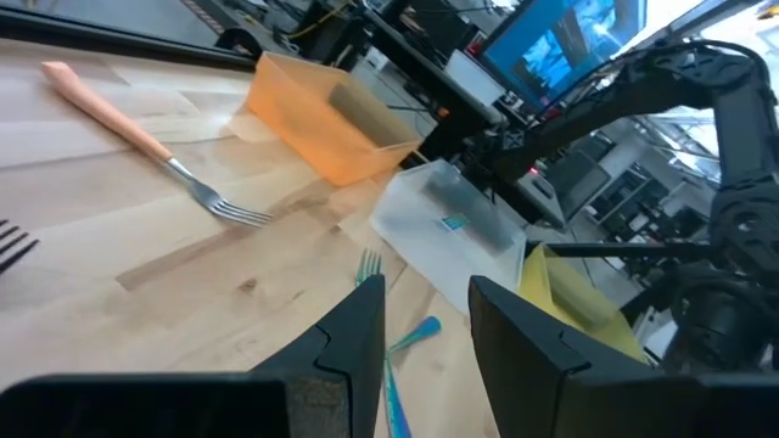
Question: How far must the jaws travel forward to reach the level of the orange-handled fork located at <74, 90>? Use centimetres.
Answer: Around 21.5 centimetres forward.

Question: how far is the black fork located at <12, 236> off the gripper centerline, left or right? Use centimetres.
Answer: It's 19.2 centimetres to the left.

Question: Give the two-axis move, ignoring depth, that centers the gripper on the orange-handled fork located at <74, 90>. Use centimetres.
Answer: Needs 25.2 centimetres to the left and 4.8 centimetres up to point at the orange-handled fork located at <74, 90>.

Question: Compute the depth of the black fork located at <12, 236> in camera coordinates. Use centimetres.
Answer: About 18.7 centimetres.

